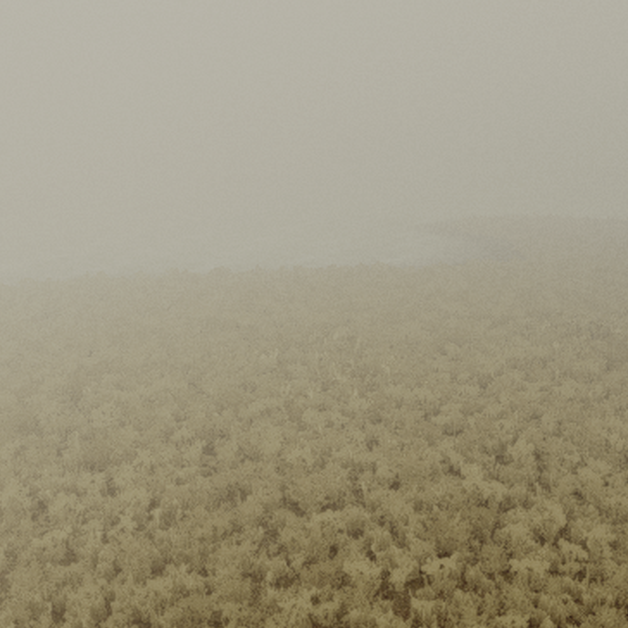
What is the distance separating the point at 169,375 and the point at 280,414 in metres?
4.01

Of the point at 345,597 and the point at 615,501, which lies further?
the point at 615,501

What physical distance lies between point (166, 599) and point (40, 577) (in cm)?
178

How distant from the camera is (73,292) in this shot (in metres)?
24.3

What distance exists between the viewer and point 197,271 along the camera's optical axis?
29835 millimetres

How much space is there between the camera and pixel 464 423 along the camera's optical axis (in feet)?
42.1

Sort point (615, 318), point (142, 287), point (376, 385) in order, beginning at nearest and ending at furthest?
point (376, 385)
point (615, 318)
point (142, 287)

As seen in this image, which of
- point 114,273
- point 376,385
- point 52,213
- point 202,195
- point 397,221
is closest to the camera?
point 376,385

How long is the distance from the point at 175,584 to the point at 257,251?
27.9m

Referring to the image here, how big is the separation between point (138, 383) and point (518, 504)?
10262 mm

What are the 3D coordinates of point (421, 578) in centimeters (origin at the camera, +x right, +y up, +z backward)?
(173, -414, -862)

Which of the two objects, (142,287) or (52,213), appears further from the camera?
(52,213)

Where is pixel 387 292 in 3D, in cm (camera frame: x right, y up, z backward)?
(326, 95, -2353)

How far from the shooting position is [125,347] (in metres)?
18.4

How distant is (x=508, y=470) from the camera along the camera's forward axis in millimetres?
10582

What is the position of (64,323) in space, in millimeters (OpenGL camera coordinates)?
(-8171, -272, -20237)

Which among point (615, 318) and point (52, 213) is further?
point (52, 213)

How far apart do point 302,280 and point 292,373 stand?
9376 millimetres
